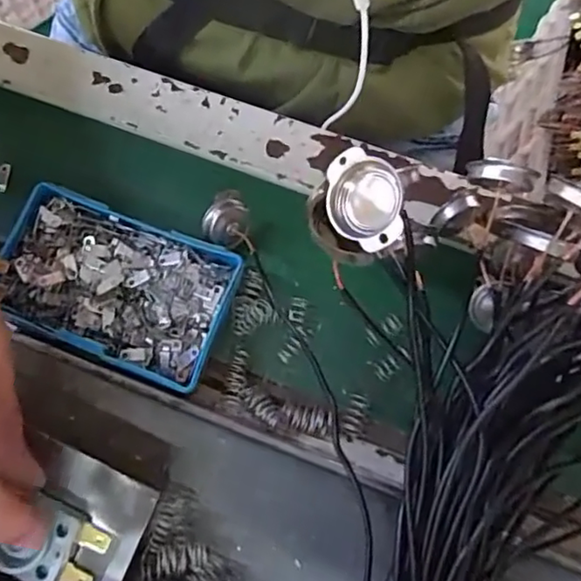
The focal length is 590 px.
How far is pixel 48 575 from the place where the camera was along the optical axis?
0.731ft

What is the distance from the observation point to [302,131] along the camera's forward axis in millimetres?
327

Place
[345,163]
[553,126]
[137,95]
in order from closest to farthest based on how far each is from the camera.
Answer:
[345,163] → [137,95] → [553,126]

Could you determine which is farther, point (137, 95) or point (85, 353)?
point (137, 95)

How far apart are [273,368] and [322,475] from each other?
0.188 ft

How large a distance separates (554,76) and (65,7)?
25.66 inches

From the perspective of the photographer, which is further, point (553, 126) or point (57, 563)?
point (553, 126)

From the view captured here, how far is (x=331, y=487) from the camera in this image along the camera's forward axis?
10.72 inches

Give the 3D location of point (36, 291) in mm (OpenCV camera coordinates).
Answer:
(-129, -1, 287)

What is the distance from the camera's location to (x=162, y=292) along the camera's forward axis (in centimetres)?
29.7

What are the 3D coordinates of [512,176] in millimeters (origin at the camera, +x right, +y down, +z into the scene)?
(85, -46, 236)

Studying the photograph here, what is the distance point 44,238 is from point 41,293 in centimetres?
2.8

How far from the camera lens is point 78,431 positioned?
261 millimetres

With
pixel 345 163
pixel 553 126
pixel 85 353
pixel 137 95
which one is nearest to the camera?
pixel 345 163

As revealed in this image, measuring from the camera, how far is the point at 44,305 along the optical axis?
288 millimetres

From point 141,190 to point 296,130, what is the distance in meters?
0.100

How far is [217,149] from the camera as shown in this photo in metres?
0.322

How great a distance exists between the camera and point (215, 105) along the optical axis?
32.6 centimetres

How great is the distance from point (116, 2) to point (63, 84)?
2.98 inches

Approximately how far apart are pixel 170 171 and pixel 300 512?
0.656ft

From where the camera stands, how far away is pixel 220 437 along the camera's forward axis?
0.881 ft

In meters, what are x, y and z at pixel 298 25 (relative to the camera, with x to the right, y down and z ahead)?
(0.003, -0.153, 0.324)

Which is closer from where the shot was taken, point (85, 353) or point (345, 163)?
point (345, 163)
